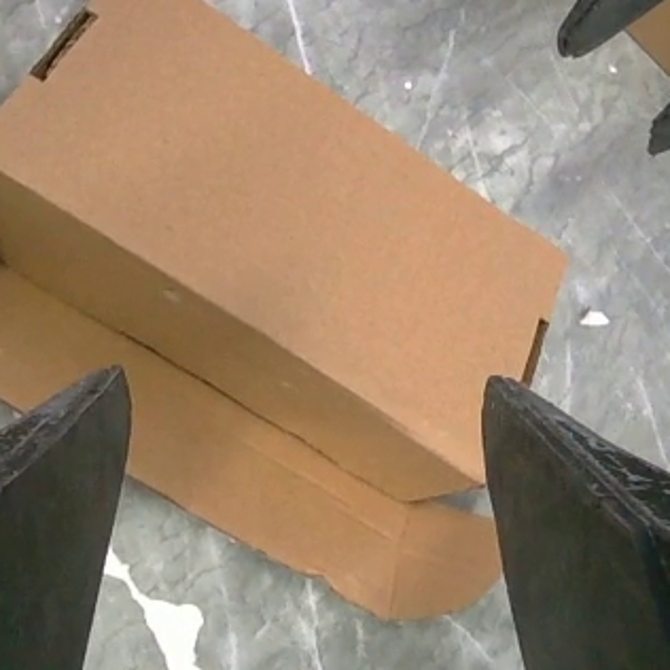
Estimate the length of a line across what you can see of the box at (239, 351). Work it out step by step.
True span ≈ 13.7 cm
Endpoints: (153, 489), (380, 128)
Apparent span = √((380 - 153)² + (489 - 128)²) = 426 px
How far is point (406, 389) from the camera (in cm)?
24.8
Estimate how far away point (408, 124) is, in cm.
35.6
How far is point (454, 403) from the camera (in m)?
0.25
